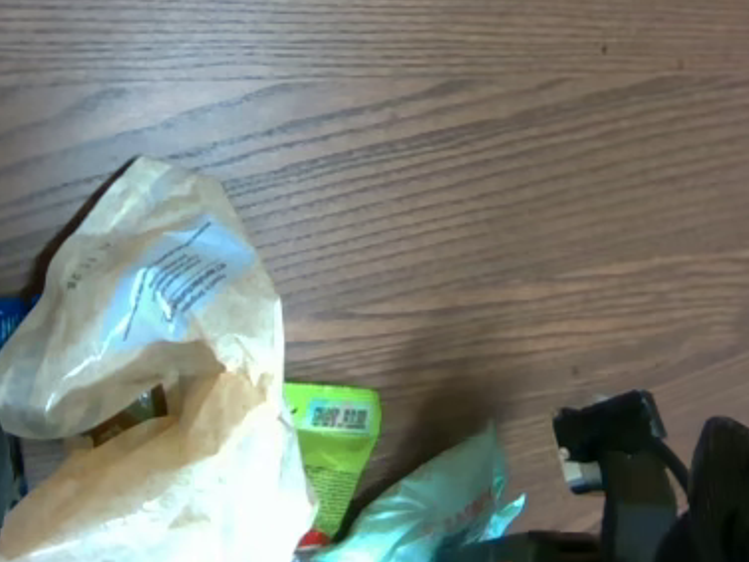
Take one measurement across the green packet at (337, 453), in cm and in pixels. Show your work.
Real size ≈ 7.1 cm
Opposite edges: (331, 385), (344, 516)
Size in the image = √((344 − 331)² + (516 − 385)²) = 132 px
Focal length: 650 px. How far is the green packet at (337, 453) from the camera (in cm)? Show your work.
Distance from the camera = focal length × real size ÷ size in the image = 650 × 7.1 ÷ 132 = 35.0 cm
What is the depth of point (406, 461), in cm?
36.6
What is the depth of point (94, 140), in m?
0.290
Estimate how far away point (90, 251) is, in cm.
27.8
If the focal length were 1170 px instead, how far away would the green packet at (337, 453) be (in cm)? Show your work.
Distance from the camera = focal length × real size ÷ size in the image = 1170 × 7.1 ÷ 132 = 62.9 cm
